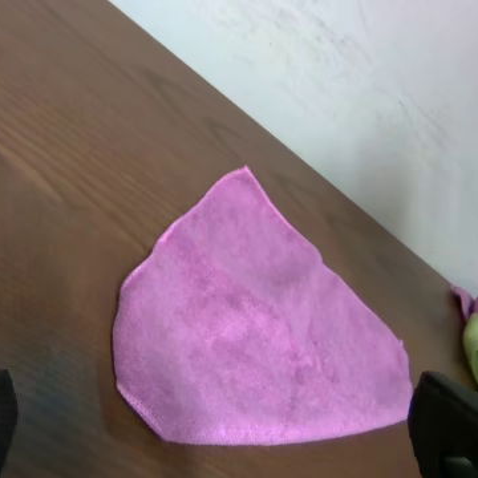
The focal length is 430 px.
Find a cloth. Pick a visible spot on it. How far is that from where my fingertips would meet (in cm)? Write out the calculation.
Where the fingertips would meet: at (204, 392), depth: about 9.5 cm
Cloth: at (260, 360), depth: about 32.9 cm
Forward = object depth - fingertip depth = 32.9 - 9.5 = 23.4 cm
Right of the fingertips: about 4.1 cm
Down from the fingertips: about 5.8 cm
Distance = sqrt(forward^2 + right^2 + down^2) = sqrt(23.4^2 + 4.1^2 + 5.8^2) = 24.5 cm
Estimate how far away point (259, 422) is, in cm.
29.4
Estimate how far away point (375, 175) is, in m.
0.67
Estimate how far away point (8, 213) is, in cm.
26.5
